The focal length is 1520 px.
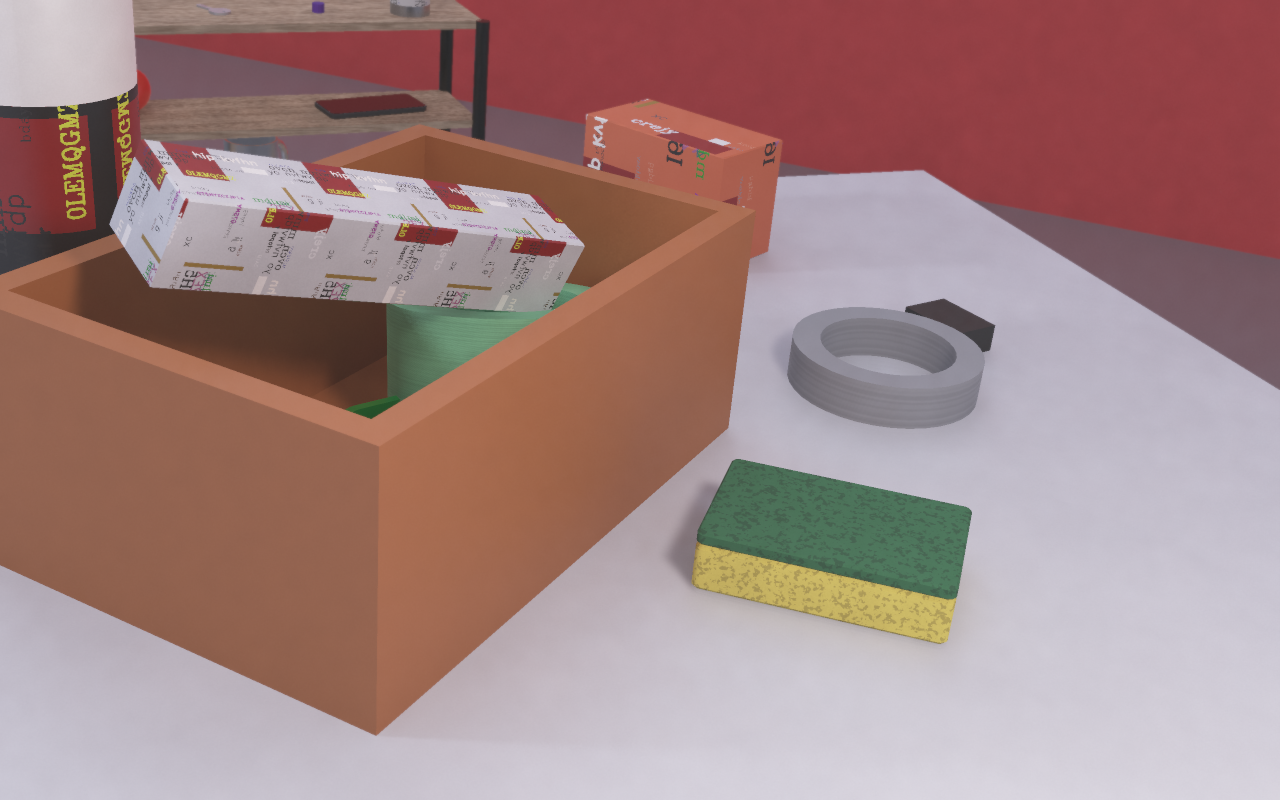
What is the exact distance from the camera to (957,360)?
2.745ft

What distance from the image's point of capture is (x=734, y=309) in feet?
2.467

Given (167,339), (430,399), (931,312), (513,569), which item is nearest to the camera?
(430,399)

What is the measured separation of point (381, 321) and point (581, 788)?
35.2cm

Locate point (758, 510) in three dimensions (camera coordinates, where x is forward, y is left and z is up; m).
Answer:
(0.663, -0.052, -0.048)

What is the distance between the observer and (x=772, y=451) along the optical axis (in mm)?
774

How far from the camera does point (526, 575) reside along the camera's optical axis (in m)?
0.626

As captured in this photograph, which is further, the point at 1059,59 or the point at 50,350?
the point at 1059,59

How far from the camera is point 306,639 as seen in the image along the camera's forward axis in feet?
1.808

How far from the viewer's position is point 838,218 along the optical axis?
3.621 ft

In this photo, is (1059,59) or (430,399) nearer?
(430,399)

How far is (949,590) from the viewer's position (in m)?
0.620

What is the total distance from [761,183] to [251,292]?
0.469 m

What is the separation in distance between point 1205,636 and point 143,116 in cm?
176.3

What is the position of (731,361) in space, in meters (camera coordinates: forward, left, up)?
(0.769, -0.046, 0.019)

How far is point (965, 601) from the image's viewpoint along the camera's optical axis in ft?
2.182

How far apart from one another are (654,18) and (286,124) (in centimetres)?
211.6
